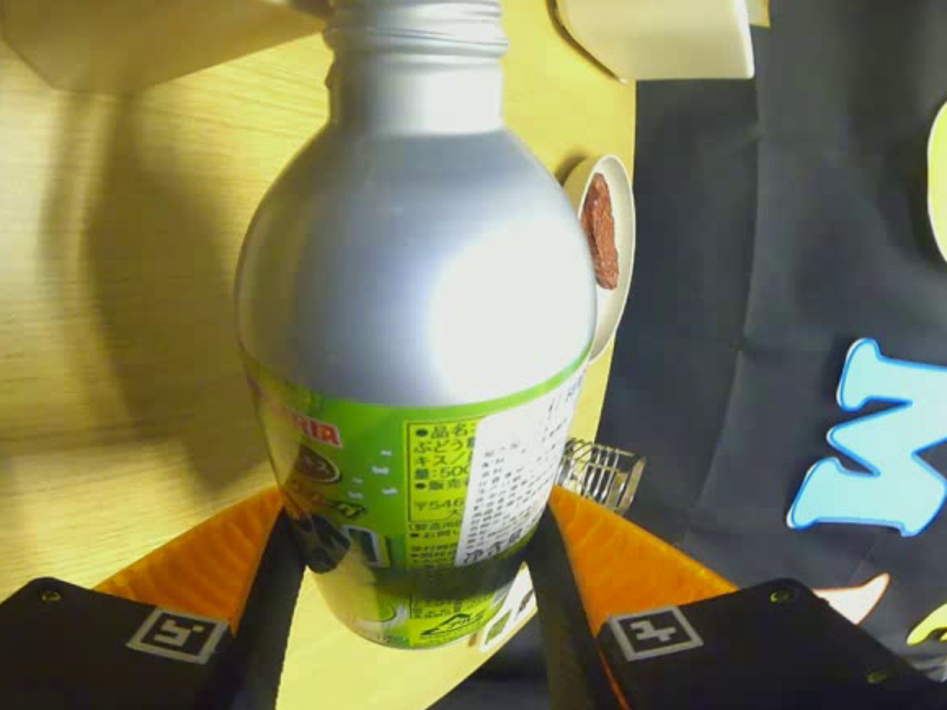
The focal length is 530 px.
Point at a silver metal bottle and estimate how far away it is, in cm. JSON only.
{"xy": [417, 276], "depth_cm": 7.0}
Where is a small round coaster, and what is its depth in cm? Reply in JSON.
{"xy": [603, 235], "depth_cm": 48.1}
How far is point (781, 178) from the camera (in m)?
0.590
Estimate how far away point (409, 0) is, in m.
0.067
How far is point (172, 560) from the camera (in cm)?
9.3
